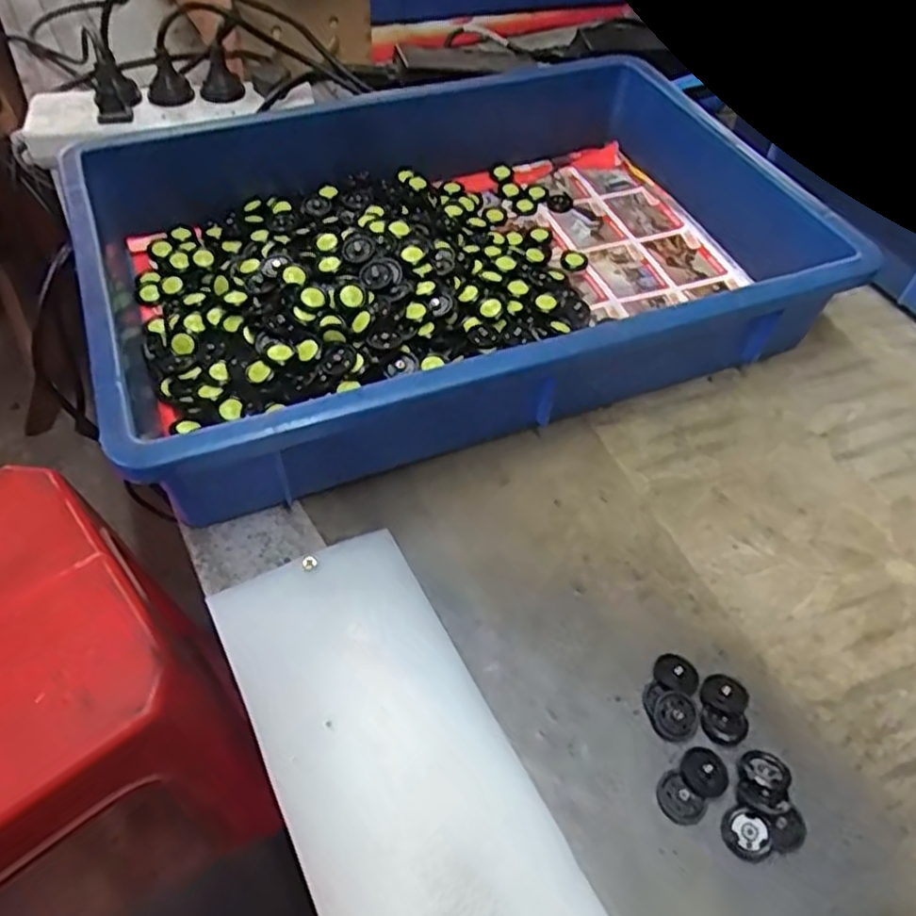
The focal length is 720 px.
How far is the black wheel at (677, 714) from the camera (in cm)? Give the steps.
Opposite edges: (674, 691), (674, 742)
Real size ≈ 2.3 cm
Apparent size = 742 - 691 = 51 px
Distance from the camera = focal length · real size / apparent size = 720 · 2.3 / 51 = 32.5 cm
